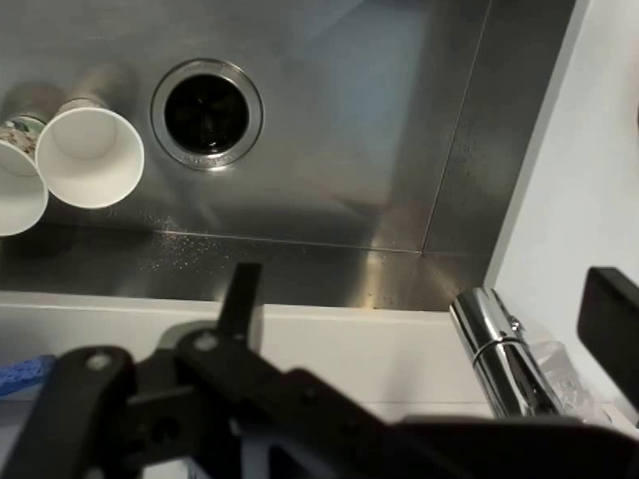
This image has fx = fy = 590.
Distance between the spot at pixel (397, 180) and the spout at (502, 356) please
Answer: 17.9 in
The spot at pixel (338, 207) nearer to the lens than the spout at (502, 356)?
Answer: No
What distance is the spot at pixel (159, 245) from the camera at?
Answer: 25.5 in
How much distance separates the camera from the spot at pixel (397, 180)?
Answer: 27.8 in
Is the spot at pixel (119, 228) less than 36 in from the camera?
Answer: Yes
